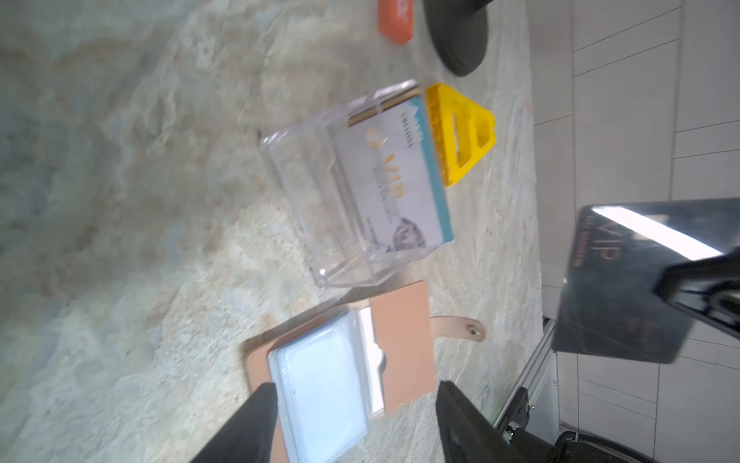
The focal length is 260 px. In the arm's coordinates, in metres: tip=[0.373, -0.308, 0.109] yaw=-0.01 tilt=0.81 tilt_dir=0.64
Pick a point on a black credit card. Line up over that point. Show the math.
Black credit card: at (617, 289)
Going straight down, the gripper lands at: (258, 327)
Gap right in the picture: about 0.156 m
Gap up in the picture: about 0.025 m
Picture right, in the arm's axes = (cos(yaw), sin(yaw)) = (cos(-0.01), sin(-0.01)) = (1.000, -0.010)
Picture up, in the arm's axes = (-sin(yaw), cos(yaw)) = (0.010, 1.000)
Move = gap right * picture right + gap up * picture up = 0.156 * (1.000, -0.010) + 0.025 * (0.010, 1.000) = (0.156, 0.023) m
Target = tip + move = (0.373, -0.308) + (0.156, 0.023) = (0.529, -0.285) m
Length of the move = sqrt(0.156^2 + 0.023^2) = 0.158 m
Lined up before the move (within 0.02 m)? 0.158 >= 0.02, so no
